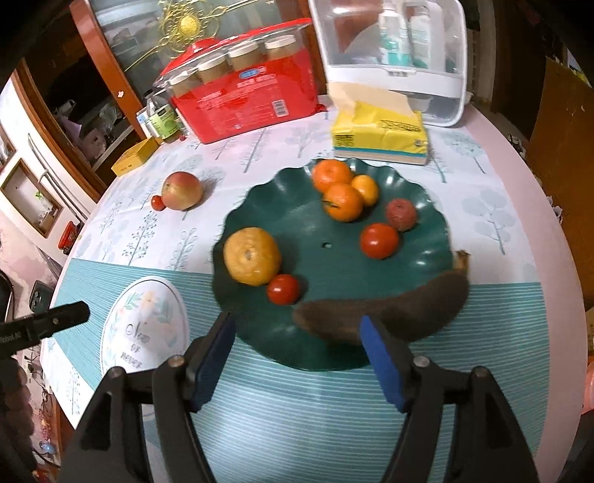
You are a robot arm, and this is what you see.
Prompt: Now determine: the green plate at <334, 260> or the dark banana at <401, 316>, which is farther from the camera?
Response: I think the green plate.

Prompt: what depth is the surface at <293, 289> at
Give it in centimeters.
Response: Roughly 19.6 centimeters from the viewpoint.

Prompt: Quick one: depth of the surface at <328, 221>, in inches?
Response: Depth: 9.7 inches.

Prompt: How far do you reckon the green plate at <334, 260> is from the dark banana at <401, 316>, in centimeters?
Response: They're about 9.7 centimeters apart.

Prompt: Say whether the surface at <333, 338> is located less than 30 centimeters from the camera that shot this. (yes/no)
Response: yes

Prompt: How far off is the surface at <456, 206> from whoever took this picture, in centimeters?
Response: Looks like 22.3 centimeters.

